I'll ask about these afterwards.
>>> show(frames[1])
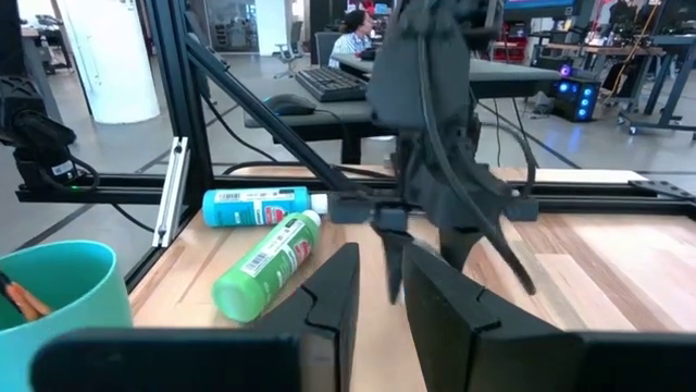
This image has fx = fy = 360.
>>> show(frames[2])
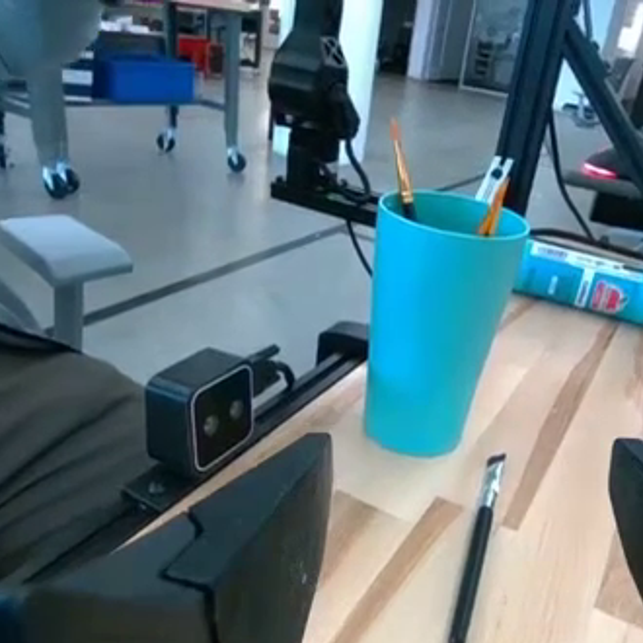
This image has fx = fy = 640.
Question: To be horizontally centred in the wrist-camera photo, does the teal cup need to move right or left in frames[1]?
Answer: right

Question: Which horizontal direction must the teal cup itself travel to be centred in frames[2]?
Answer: left

